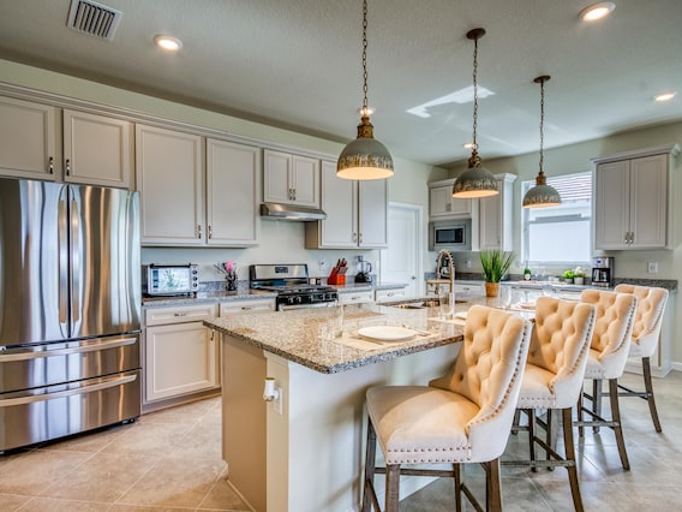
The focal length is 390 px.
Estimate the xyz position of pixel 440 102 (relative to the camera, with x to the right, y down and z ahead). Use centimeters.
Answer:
(93, -145, 370)

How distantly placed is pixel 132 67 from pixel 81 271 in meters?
1.62

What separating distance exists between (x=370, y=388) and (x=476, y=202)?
4.46m

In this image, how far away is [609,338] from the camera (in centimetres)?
230

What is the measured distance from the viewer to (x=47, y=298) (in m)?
2.39

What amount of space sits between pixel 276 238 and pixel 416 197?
255cm

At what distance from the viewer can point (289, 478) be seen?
5.03ft

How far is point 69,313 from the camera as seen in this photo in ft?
8.12

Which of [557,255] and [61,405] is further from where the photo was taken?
[557,255]

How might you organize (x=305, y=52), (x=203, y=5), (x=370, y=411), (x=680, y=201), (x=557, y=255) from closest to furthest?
1. (x=370, y=411)
2. (x=203, y=5)
3. (x=305, y=52)
4. (x=680, y=201)
5. (x=557, y=255)

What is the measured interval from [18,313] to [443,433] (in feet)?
8.30

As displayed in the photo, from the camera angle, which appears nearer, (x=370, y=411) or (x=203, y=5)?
(x=370, y=411)

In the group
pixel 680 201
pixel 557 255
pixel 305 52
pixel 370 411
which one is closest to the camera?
pixel 370 411

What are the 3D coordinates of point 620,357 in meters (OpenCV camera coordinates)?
(1.62, 0.59, 2.31)

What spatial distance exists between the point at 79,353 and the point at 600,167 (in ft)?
17.7

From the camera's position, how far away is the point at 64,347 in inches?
97.0

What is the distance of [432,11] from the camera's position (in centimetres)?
231

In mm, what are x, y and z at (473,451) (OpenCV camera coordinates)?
(467, 689, 1384)

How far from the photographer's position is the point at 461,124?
14.1ft

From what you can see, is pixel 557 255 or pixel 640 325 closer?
pixel 640 325

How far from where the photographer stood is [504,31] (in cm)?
252

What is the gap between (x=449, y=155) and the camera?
564 cm

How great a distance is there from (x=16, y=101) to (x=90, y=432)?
2.36 m
